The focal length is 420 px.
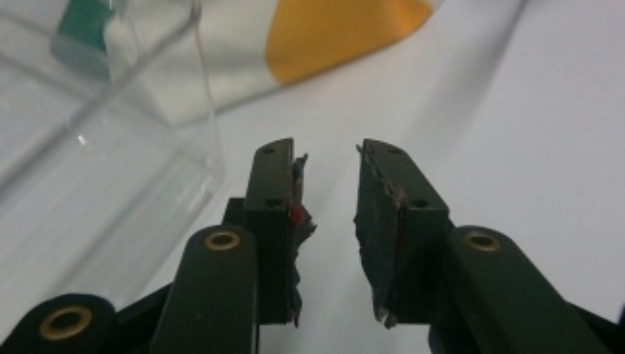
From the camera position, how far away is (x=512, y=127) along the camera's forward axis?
192 millimetres

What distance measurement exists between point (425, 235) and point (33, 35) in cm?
23.0

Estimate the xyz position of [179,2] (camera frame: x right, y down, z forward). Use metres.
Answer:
(-0.054, -0.071, 0.165)

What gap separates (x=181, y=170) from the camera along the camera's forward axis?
171 millimetres

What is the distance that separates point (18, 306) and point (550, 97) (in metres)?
0.238

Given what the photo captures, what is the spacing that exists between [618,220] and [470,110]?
7.2 cm

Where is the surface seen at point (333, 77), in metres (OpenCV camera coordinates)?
(0.010, -0.048, 0.203)

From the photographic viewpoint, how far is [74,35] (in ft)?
0.600

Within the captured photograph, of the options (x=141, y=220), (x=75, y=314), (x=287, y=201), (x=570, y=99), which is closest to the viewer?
(x=75, y=314)

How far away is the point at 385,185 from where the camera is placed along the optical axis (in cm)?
8.7

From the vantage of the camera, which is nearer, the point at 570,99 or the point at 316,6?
the point at 316,6

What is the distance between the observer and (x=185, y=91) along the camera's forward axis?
7.04 inches

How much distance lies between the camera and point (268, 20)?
174 millimetres

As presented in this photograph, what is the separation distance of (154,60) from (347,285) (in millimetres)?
119

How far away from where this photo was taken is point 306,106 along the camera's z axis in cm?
19.2

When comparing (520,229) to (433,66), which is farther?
(433,66)

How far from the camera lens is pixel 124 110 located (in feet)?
0.607

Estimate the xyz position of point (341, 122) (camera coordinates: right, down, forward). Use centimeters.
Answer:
(1.3, -2.5, 18.9)

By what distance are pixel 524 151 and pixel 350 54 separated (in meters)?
0.089

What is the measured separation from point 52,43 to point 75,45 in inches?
1.23

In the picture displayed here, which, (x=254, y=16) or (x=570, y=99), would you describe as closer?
(x=254, y=16)

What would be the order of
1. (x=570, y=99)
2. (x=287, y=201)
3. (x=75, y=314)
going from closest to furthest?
1. (x=75, y=314)
2. (x=287, y=201)
3. (x=570, y=99)

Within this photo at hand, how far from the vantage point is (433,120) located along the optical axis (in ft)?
0.630
